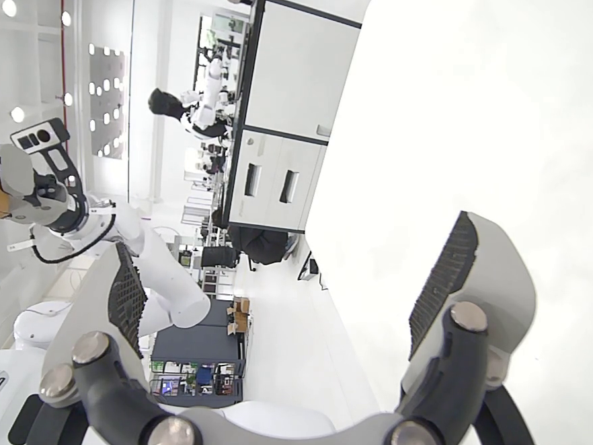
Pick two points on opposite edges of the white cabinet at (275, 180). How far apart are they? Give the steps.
Physical span ~ 35.2 cm
Edges: (266, 229), (284, 136)
Span in the image = sqrt((284 - 266)**2 + (229 - 136)**2) = 95 px
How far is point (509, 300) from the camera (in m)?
0.075
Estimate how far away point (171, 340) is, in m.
4.334
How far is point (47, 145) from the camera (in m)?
0.436
